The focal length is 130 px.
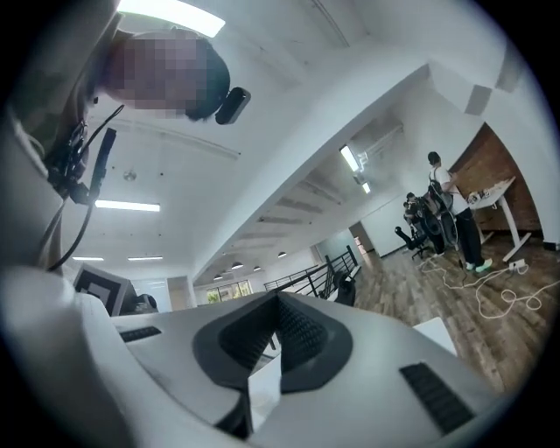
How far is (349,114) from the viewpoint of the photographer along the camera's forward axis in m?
0.899

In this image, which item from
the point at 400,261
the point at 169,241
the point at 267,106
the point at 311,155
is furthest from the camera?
the point at 169,241

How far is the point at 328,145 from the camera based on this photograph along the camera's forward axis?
1104 mm

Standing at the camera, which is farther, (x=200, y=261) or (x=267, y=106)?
(x=200, y=261)

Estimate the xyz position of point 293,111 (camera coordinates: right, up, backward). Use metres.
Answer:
(0.169, 1.365, -1.325)

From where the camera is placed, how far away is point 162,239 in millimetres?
3487

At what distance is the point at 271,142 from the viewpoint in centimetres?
156.7

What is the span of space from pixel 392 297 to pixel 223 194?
356.6 centimetres

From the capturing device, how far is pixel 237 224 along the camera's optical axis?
2.038 meters

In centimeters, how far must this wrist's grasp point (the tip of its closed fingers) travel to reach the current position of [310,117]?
163.3

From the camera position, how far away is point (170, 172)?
1.904 meters

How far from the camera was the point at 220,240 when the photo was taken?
2473mm

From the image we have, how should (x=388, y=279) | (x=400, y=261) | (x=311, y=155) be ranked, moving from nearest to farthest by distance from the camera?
(x=311, y=155) < (x=388, y=279) < (x=400, y=261)

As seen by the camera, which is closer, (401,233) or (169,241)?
(401,233)

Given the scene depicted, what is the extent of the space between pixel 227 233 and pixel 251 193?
3.090 ft

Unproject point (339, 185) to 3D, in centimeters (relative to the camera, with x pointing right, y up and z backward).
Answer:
(210.7, 135.6, -435.9)

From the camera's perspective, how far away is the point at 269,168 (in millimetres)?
1577

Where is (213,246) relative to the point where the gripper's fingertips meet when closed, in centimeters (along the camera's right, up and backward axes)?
(-150.0, -47.0, -267.3)

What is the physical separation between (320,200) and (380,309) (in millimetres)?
4375

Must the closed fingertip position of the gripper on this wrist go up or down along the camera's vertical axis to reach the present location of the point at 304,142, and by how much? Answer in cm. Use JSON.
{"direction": "up", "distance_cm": 89.4}

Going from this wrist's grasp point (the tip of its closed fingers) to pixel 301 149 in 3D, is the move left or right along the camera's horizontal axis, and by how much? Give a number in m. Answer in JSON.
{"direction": "right", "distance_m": 0.232}

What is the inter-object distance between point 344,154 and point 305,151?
1.577m

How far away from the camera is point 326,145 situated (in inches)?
43.23

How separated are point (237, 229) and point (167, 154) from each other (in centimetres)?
171.8

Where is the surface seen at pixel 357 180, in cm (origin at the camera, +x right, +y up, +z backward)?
(216.1, 118.4, -327.0)

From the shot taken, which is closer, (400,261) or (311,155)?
(311,155)

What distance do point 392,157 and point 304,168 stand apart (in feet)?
12.906
